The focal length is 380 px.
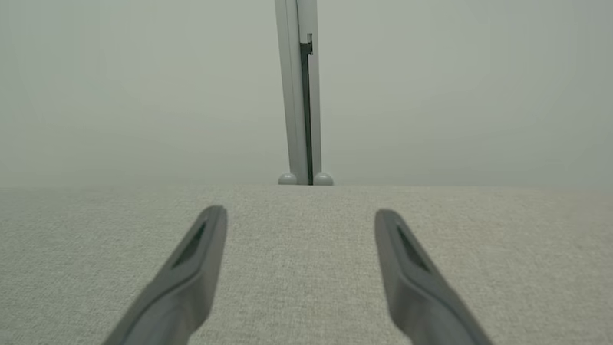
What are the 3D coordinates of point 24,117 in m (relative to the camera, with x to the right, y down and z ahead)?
(-0.598, -0.117, 0.788)

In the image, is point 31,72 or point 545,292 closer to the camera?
point 545,292

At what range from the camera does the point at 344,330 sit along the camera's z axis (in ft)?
0.779

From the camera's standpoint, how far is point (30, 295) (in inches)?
11.13

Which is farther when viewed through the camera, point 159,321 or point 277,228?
point 277,228

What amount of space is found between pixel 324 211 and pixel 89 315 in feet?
0.735

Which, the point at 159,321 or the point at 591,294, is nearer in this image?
the point at 159,321

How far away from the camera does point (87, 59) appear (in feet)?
2.340

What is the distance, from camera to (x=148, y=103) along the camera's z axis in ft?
2.413

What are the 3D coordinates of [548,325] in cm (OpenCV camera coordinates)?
(15.8, 10.0, 23.7)

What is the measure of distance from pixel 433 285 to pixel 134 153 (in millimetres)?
811

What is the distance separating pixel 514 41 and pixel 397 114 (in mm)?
211

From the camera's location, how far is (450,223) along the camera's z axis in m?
0.353

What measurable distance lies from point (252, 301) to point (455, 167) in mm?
555

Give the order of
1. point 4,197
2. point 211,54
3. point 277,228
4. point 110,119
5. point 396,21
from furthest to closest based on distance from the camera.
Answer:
point 110,119 > point 211,54 > point 396,21 > point 4,197 > point 277,228

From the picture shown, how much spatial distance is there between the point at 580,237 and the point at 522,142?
387 millimetres

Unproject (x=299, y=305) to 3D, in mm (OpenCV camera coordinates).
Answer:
(-5, 93, 259)

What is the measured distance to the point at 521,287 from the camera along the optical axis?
0.879 feet

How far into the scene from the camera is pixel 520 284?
271 mm

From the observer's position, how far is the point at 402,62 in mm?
642

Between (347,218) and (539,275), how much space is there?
167 millimetres

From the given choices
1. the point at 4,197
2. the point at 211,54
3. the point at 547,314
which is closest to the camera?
the point at 547,314

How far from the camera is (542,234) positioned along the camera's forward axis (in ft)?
1.086
